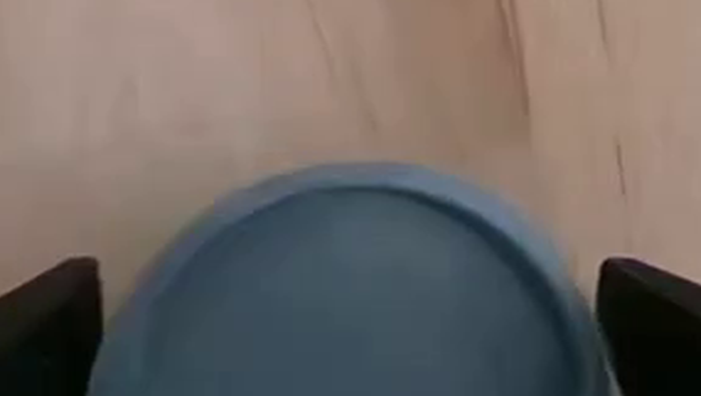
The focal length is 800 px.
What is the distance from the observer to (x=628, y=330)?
104mm

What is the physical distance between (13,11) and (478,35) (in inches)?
3.04

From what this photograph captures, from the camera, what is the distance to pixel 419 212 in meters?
0.106

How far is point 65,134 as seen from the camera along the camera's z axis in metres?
0.123

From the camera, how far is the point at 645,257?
0.143m

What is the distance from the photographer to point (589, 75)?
5.57 inches

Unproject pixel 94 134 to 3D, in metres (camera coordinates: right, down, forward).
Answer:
(-0.041, -0.010, 0.124)

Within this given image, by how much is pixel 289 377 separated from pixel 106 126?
5.1 cm

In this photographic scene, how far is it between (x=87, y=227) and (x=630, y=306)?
7.9cm

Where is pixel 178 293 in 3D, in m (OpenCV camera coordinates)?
(-0.022, 0.012, 0.101)

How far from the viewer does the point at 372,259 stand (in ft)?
0.344

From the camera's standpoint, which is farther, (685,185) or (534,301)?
(685,185)

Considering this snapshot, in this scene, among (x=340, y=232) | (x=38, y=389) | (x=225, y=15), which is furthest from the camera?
(x=225, y=15)

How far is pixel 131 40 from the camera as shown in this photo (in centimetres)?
12.5

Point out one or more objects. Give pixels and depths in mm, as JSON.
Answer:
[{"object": "tuna can", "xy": [350, 367], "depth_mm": 105}]

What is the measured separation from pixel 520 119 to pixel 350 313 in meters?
0.053

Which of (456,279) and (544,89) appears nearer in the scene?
(456,279)

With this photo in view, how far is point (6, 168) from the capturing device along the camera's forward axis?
0.121 meters
